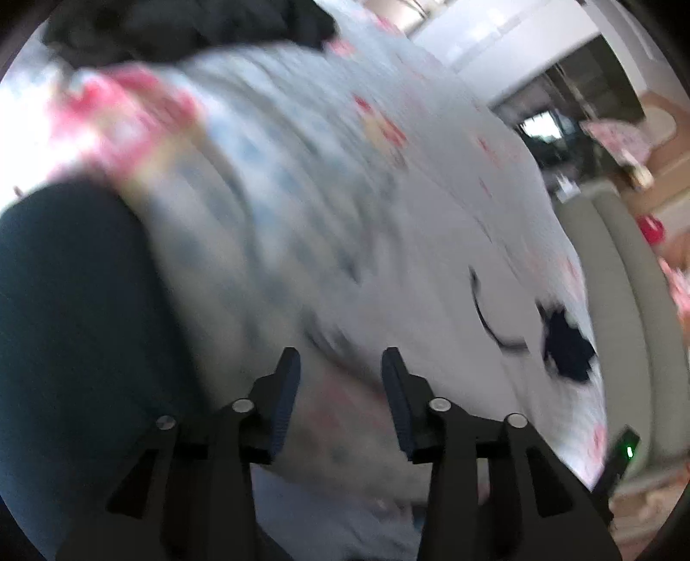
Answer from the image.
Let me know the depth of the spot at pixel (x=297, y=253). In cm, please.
The camera is 15.0 cm from the spot at pixel (x=297, y=253).
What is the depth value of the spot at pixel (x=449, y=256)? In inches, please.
10.3 in.
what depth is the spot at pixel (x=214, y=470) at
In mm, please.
I'd say 49 mm.
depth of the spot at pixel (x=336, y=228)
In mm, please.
It's about 181 mm away.
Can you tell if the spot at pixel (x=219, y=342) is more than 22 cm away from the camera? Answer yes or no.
No
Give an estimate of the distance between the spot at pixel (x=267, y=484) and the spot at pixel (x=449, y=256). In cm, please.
They're about 25.6 cm apart.
